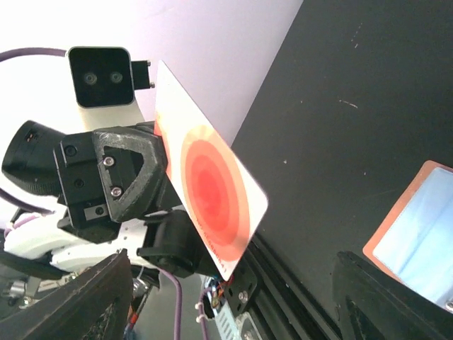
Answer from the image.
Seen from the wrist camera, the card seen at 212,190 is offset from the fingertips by 0.8 cm left.
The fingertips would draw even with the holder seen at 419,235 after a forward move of 11.2 cm.
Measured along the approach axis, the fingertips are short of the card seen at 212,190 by 2.4 cm.
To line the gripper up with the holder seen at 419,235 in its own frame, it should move 15.7 cm right and 7.5 cm down.
